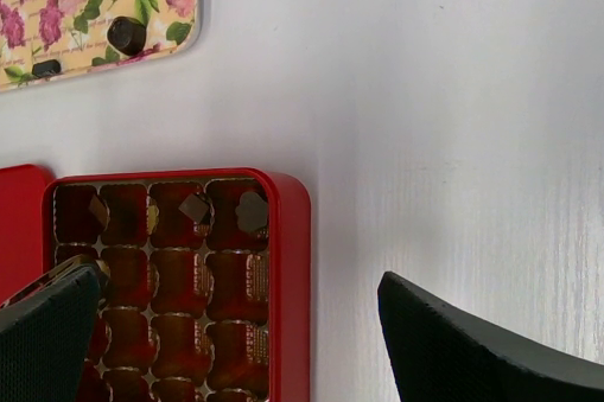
[request] Someone directly behind the camera, looking where it looks, wants to face the brown insert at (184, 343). Should they turn left or right?
[reply] Left.
[request] To get rid of the brown insert with a single half-width crop, which side should I cut away, right or left?
[reply] Left.
